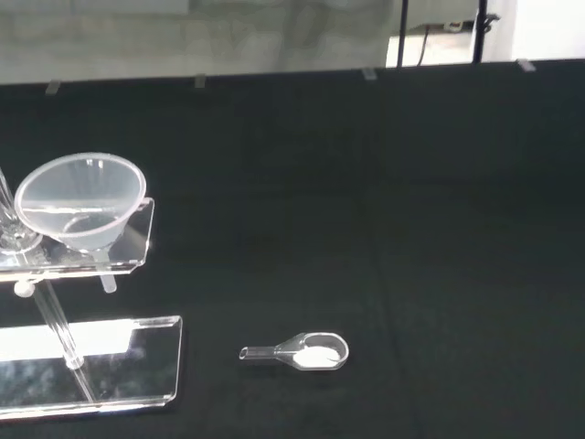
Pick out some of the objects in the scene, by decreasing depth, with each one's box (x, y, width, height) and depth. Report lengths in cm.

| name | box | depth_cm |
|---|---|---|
| clear glass weighing scoop | [239, 332, 110, 38] | 55.1 |
| clear acrylic stand | [0, 170, 182, 250] | 54.6 |
| translucent plastic funnel | [15, 153, 131, 100] | 44.1 |

